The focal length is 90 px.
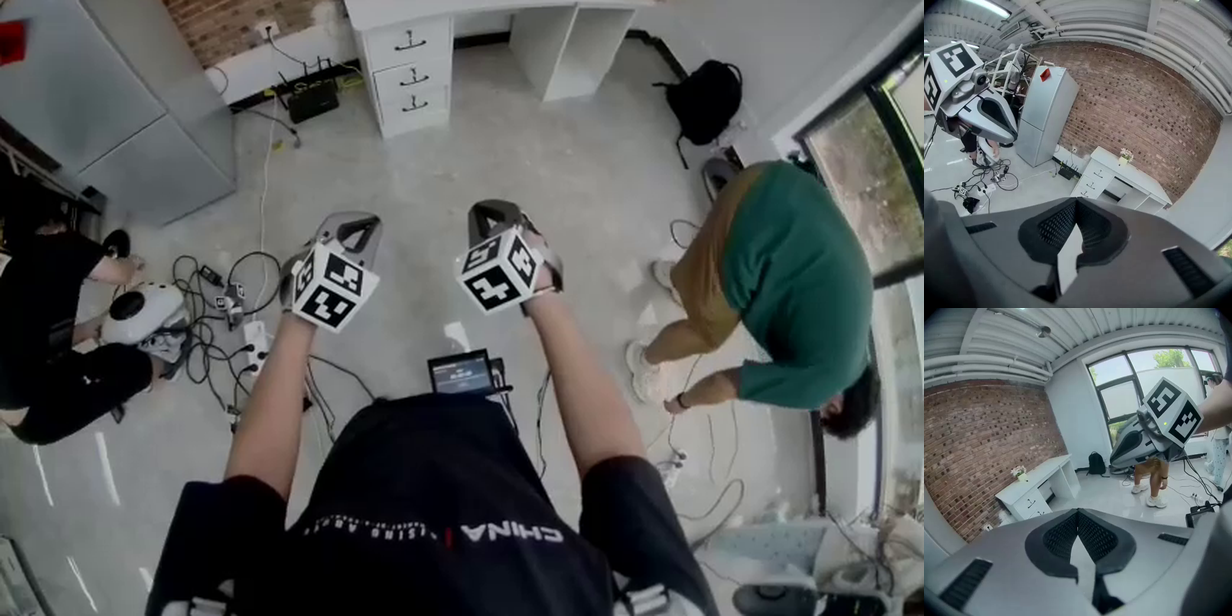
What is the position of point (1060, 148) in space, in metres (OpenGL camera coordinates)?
(-0.368, 0.106, -1.865)

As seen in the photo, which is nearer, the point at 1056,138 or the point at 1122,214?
the point at 1122,214

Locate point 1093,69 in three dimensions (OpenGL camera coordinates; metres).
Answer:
(0.270, 1.490, -1.247)

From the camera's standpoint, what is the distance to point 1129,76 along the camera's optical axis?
1077 millimetres

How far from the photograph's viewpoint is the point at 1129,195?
4.348 feet

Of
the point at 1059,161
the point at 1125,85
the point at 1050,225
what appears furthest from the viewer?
the point at 1059,161

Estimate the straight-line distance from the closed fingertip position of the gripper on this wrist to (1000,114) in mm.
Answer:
191

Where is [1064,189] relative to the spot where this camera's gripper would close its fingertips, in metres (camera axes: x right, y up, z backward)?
(-0.210, -0.522, -1.289)

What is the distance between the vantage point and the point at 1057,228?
69 millimetres

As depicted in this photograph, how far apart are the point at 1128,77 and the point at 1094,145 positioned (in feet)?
4.234

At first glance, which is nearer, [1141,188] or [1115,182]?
[1141,188]

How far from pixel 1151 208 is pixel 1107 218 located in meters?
1.539

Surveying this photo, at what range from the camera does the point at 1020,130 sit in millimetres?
1369

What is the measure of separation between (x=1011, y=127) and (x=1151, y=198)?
163.0cm

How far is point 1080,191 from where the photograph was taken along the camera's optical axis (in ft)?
4.011

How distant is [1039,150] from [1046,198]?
73.0 centimetres

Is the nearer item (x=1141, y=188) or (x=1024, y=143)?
(x=1141, y=188)

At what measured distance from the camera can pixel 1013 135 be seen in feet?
0.472

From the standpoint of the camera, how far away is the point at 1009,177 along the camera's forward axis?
1111mm

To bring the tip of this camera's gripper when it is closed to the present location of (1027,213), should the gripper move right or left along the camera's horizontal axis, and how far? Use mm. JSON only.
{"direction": "left", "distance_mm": 34}

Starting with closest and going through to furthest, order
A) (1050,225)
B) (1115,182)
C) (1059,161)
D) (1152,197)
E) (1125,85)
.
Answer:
(1050,225), (1152,197), (1125,85), (1115,182), (1059,161)

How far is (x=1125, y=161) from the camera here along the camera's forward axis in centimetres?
120.6

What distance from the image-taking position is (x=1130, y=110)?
1.229m

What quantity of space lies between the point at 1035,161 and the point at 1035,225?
1557 millimetres

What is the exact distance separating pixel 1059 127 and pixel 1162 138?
5.632ft

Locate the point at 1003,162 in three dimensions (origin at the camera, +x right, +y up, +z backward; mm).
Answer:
(-1232, -147, -1265)

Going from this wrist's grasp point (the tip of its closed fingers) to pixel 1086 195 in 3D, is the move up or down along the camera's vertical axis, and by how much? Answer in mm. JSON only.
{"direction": "down", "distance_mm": 533}
